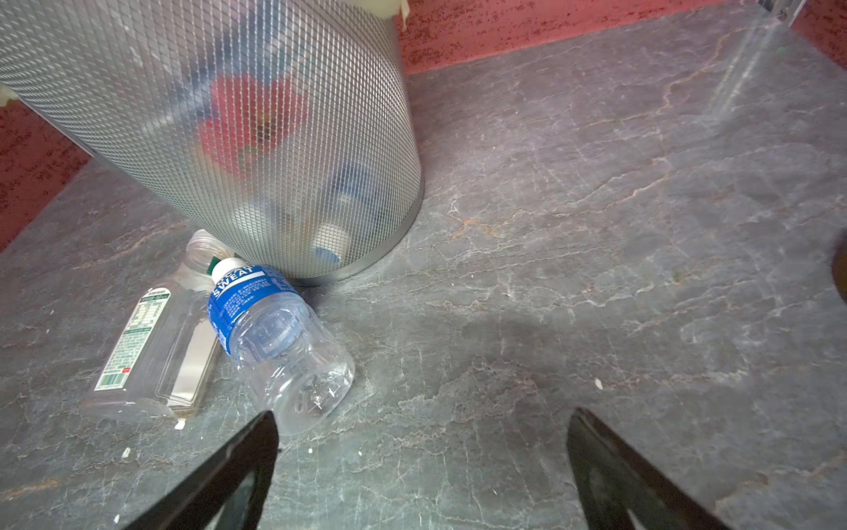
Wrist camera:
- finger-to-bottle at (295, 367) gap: 12.2 centimeters
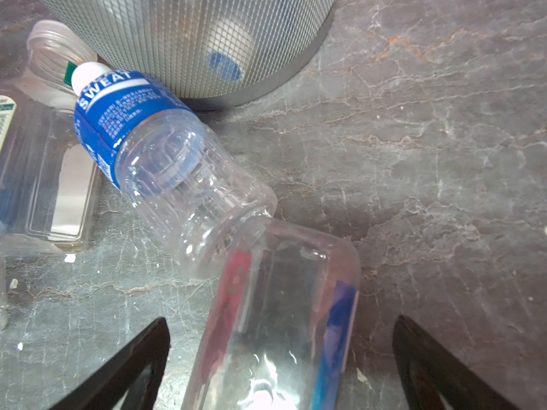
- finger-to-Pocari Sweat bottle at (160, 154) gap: 9.4 centimeters
